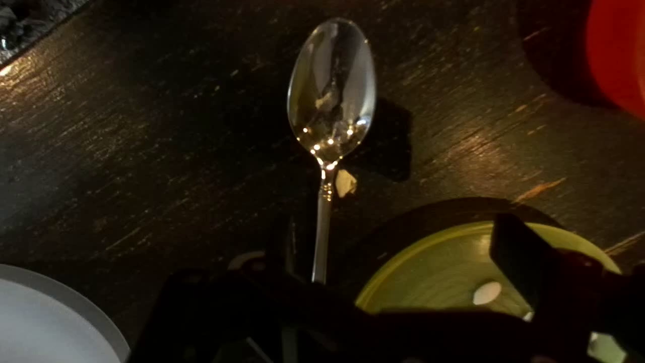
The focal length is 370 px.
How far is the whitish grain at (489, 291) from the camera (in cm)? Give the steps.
Actual size ≈ 2.0 cm
Edges: (472, 300), (501, 286)
Size in pixels = √((501 - 472)² + (300 - 286)²) = 32 px
Depth = focal length · actual size / size in pixels = 370 · 2.0 / 32 = 23.1 cm
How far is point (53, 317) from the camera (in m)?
0.21
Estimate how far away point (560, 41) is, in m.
0.19
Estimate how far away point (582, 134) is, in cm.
20.5
